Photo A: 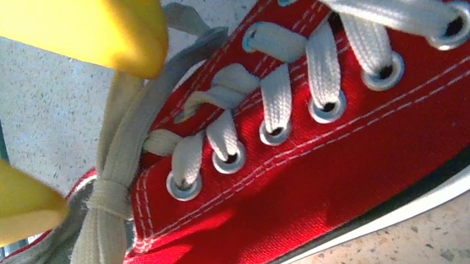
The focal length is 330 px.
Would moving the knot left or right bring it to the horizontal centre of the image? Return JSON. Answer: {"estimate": "right"}
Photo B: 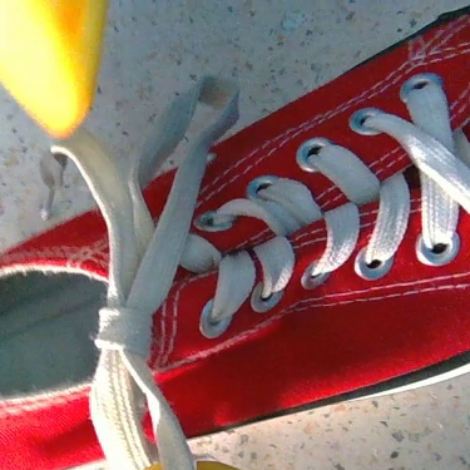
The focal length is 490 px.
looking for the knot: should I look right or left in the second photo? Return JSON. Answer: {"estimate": "left"}
